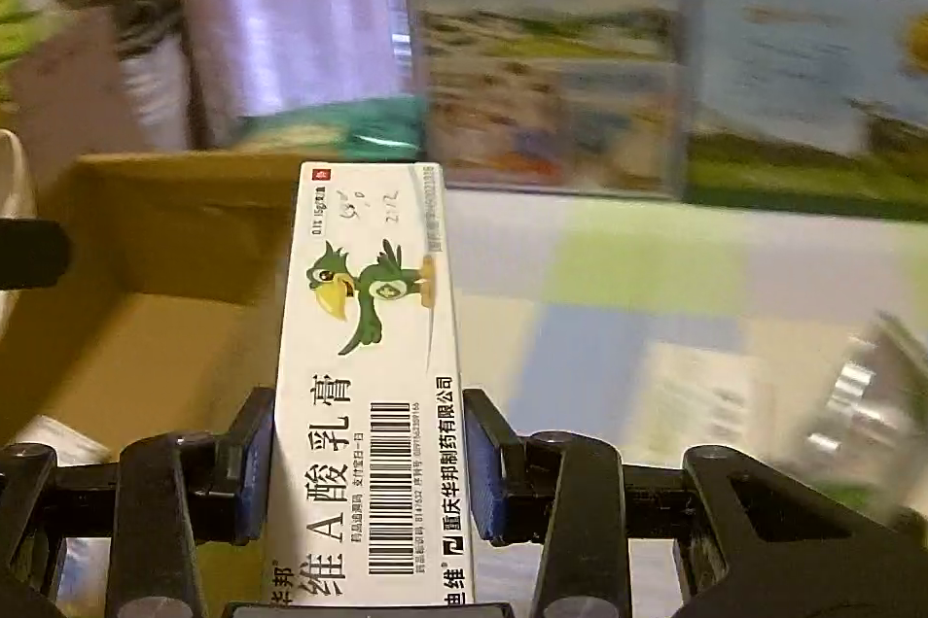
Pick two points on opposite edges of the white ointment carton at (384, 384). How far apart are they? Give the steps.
Real size ≈ 3.5 cm
Edges: (277, 383), (460, 385)
Apparent size = √((460 − 277)² + (385 − 383)²) = 183 px
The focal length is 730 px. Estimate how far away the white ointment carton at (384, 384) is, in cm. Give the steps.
Distance from the camera = focal length × real size / apparent size = 730 × 3.5 / 183 = 14.0 cm
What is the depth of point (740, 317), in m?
0.459
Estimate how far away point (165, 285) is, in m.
0.563
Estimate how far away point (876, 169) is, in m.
0.494
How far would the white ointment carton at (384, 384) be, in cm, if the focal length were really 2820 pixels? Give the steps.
Distance from the camera = focal length × real size / apparent size = 2820 × 3.5 / 183 = 53.9 cm
